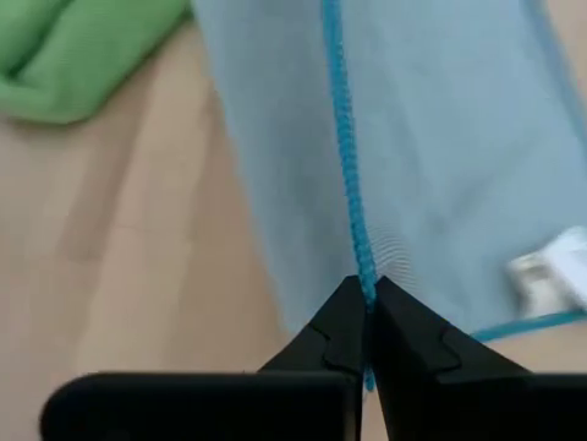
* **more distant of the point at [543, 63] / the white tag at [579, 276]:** point at [543, 63]
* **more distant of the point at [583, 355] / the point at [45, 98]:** point at [45, 98]
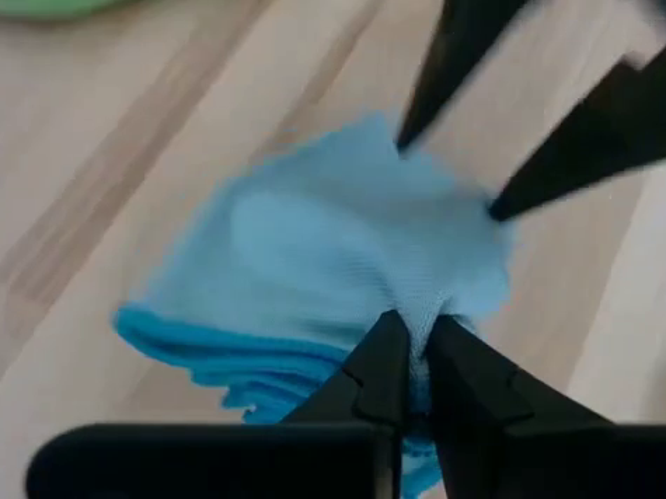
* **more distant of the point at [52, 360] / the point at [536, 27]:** point at [536, 27]
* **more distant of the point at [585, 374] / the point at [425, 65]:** point at [585, 374]
